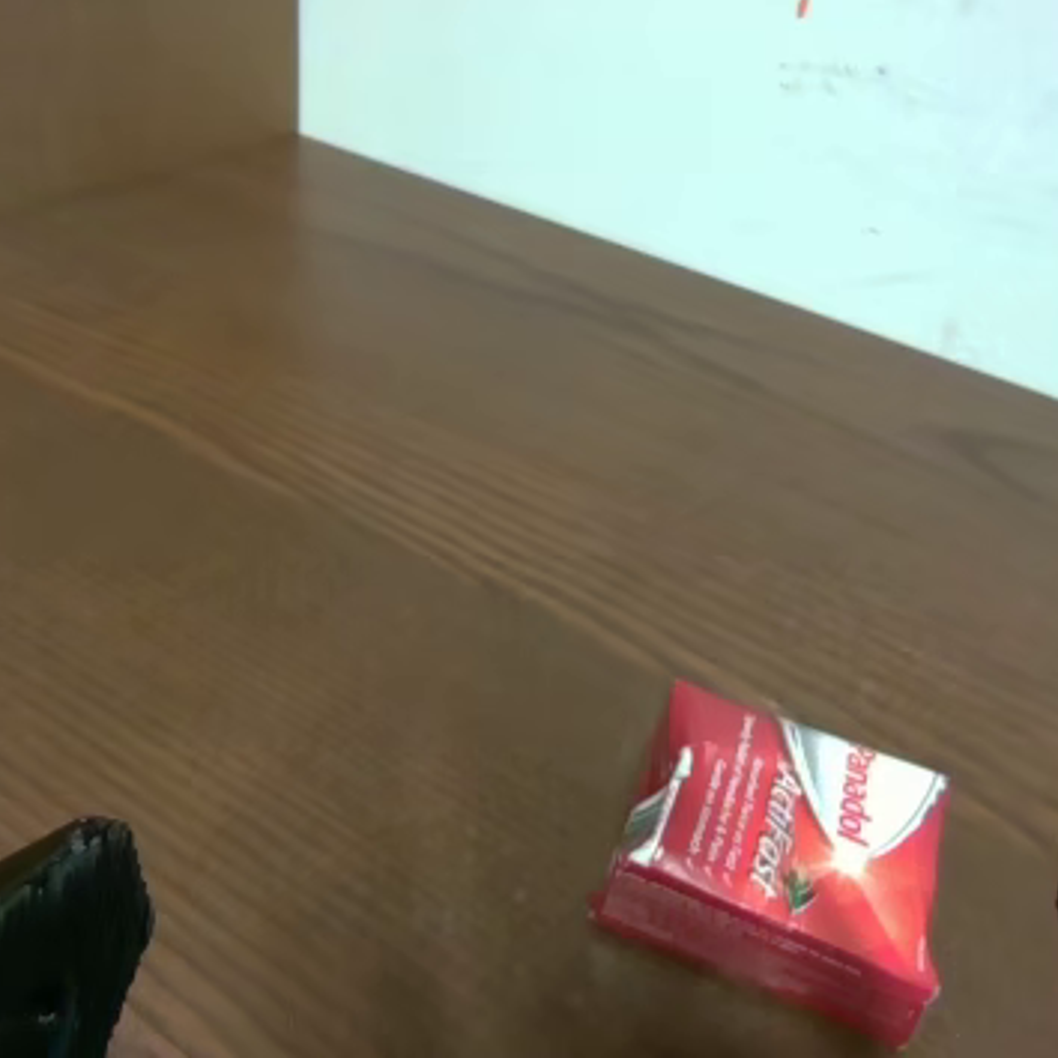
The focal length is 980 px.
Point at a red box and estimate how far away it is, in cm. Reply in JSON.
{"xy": [775, 862], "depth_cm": 24.8}
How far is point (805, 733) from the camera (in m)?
0.282
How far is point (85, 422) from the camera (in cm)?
40.6
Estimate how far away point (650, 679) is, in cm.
34.0
